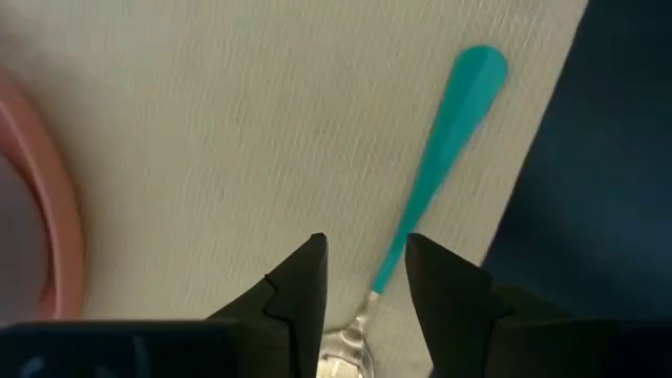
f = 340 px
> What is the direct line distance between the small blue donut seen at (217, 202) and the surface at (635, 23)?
This image doesn't seem to have a small blue donut in it.
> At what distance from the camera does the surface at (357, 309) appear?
around 166 mm
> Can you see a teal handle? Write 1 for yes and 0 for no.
1
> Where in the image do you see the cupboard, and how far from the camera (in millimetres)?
I can't see the cupboard here.
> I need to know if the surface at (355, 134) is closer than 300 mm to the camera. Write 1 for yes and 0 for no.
1
